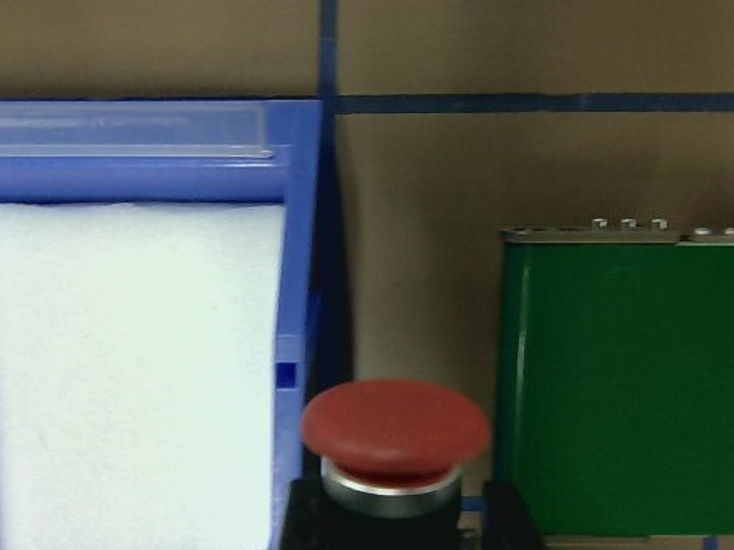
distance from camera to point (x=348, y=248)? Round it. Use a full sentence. In camera coordinates, point (x=348, y=248) has a depth of 40cm.
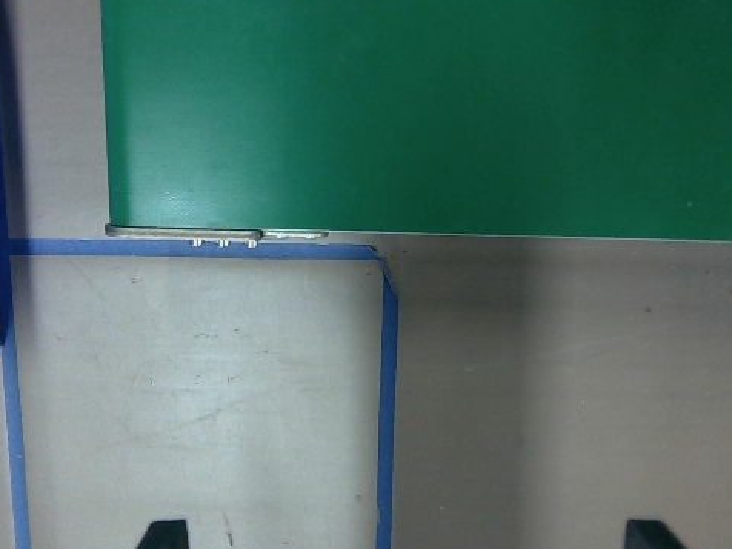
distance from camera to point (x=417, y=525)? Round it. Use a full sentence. In camera coordinates, point (x=417, y=525) has a depth of 47cm.
